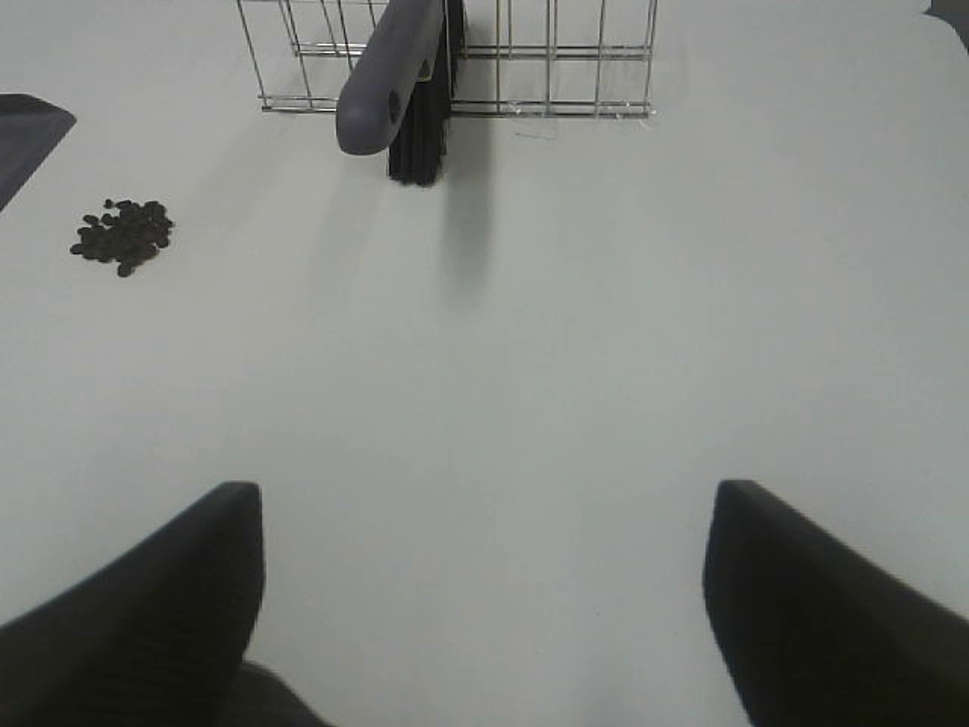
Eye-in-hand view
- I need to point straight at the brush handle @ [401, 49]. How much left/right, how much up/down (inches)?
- Roughly 1.3 inches left and 2.8 inches up.
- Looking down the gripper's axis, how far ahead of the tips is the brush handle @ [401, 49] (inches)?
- It's 11.1 inches.
